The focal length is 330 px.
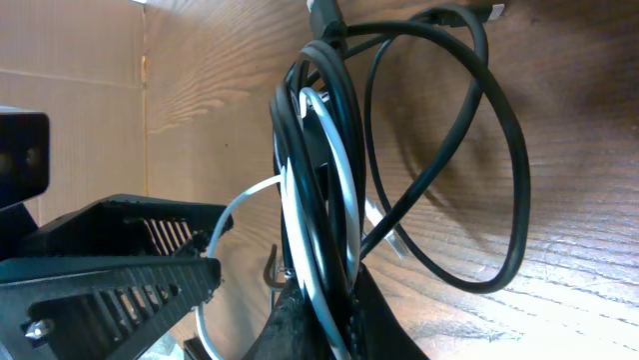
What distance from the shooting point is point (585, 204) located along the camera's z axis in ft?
0.461

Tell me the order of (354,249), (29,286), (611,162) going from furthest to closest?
(611,162), (29,286), (354,249)

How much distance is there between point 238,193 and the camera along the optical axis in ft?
1.368

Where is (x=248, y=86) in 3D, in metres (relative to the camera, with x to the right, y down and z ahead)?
(-0.082, -0.111, 0.389)

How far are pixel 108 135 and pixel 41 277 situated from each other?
2.682ft

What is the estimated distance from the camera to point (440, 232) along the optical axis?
19.5 cm

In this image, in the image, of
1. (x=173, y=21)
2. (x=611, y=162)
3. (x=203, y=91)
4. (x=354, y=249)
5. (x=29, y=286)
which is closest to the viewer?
(x=354, y=249)

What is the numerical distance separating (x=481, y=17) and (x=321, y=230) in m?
0.161

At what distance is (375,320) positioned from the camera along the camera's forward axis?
0.209 feet

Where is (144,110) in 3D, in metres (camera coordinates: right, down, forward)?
(-0.451, -0.178, 0.843)

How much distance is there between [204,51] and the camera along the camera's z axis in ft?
1.652

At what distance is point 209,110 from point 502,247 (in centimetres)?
43.7

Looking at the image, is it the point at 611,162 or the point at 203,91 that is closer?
the point at 611,162

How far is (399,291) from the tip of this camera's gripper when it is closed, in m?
0.144

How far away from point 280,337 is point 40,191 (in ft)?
0.553

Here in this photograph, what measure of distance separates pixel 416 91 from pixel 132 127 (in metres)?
0.825

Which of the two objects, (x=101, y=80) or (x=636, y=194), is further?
(x=101, y=80)

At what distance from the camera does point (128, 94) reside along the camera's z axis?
2.689ft

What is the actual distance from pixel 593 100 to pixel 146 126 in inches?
35.92

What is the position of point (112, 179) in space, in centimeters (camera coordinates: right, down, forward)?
(-51.2, 0.2, 80.6)

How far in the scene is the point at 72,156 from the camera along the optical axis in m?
0.756

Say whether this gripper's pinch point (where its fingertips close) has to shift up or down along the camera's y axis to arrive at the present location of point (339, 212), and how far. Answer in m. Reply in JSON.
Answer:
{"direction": "up", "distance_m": 0.026}

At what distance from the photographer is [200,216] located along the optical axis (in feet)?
0.657

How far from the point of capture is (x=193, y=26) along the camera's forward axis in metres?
0.543

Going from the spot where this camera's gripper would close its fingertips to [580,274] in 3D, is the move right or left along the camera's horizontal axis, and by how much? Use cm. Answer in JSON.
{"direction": "right", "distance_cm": 11.8}

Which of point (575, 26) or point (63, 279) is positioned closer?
point (63, 279)

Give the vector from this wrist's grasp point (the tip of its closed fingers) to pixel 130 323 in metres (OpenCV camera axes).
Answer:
(-0.072, 0.021, 0.029)
